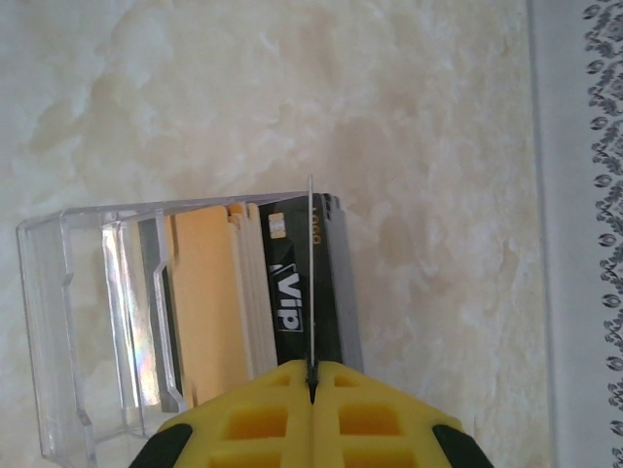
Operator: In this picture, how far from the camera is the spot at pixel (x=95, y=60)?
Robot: 188 mm
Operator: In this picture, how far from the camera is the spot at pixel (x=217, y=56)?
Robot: 222 mm
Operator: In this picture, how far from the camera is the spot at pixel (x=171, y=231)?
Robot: 161 mm
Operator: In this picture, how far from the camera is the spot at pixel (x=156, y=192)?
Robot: 199 mm
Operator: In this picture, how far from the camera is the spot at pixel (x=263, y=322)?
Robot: 151 mm
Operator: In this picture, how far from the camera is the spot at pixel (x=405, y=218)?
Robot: 291 mm
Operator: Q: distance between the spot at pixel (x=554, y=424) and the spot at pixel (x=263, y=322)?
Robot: 388 mm
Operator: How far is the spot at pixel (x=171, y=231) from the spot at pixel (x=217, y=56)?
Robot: 120 mm
